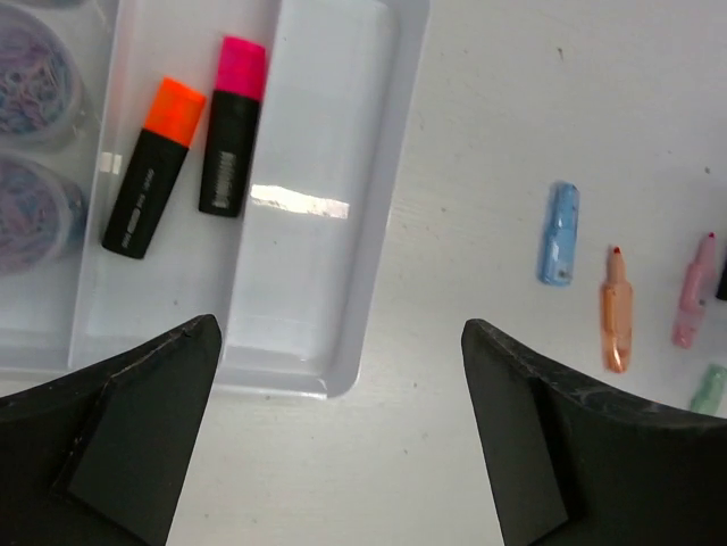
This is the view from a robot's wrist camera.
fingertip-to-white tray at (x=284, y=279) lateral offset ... 4.4 cm left
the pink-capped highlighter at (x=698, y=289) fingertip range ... 43.9 cm
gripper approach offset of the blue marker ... 17.9 cm
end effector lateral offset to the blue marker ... 17.4 cm right
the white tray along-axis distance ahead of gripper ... 11.0 cm
